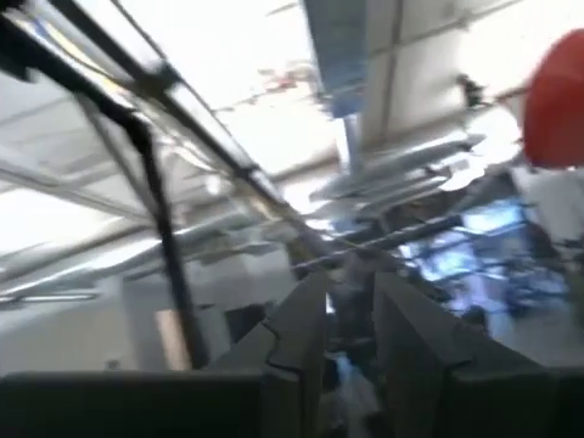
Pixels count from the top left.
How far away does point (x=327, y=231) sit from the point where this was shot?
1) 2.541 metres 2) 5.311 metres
2
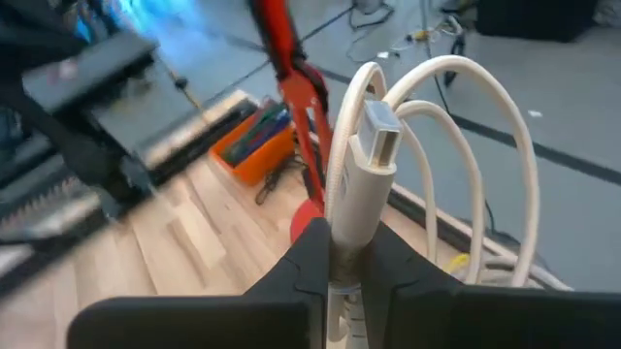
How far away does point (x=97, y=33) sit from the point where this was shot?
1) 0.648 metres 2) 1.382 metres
2
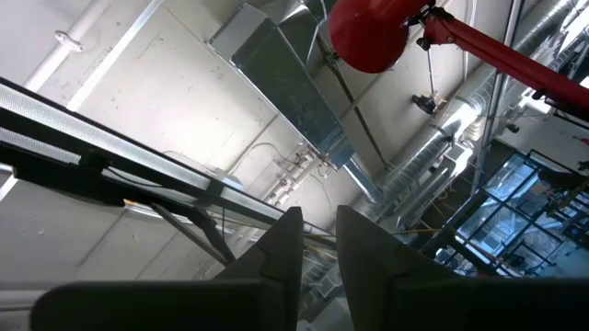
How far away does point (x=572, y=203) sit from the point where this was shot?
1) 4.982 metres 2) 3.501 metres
1
